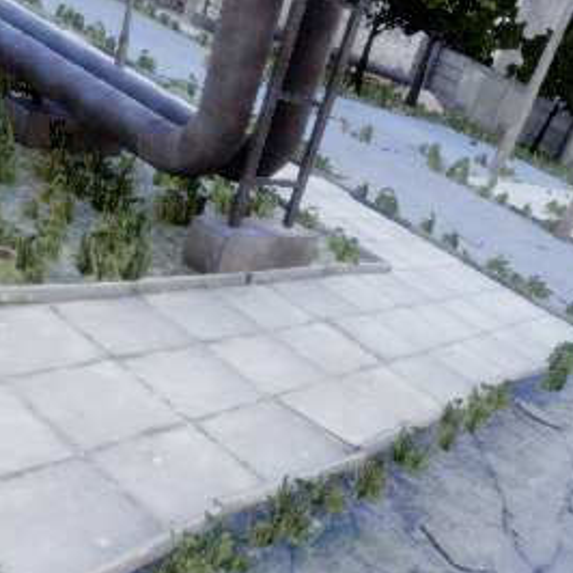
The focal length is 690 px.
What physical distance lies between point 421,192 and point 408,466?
13779mm

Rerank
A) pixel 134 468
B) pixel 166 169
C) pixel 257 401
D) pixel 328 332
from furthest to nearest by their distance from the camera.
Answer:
pixel 166 169 > pixel 328 332 > pixel 257 401 > pixel 134 468

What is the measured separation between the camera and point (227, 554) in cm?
418

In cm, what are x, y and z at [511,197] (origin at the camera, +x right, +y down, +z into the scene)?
(817, -314, 2482)

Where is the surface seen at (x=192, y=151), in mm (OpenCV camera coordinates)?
(-1019, -1481, 8713)

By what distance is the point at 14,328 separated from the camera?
20.6ft

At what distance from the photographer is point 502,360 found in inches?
372

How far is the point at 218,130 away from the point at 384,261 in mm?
4027

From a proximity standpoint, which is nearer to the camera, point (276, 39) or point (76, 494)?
point (76, 494)

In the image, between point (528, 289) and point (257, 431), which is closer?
point (257, 431)

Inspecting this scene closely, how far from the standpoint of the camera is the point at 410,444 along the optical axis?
6492mm

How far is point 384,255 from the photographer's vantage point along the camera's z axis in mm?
12226

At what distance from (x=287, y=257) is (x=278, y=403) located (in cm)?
325

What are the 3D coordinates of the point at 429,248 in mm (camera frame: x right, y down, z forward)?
(2891, -697, 13786)

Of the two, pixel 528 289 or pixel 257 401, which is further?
pixel 528 289

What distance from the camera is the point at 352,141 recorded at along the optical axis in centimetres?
2250

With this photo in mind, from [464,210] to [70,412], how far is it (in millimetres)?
15383

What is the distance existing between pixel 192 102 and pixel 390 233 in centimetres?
689

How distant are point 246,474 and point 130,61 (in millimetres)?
16140

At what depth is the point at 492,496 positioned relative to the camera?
19.9ft

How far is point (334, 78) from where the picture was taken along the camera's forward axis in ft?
29.0

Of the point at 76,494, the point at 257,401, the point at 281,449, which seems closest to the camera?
the point at 76,494

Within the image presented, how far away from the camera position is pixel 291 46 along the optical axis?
8081 mm
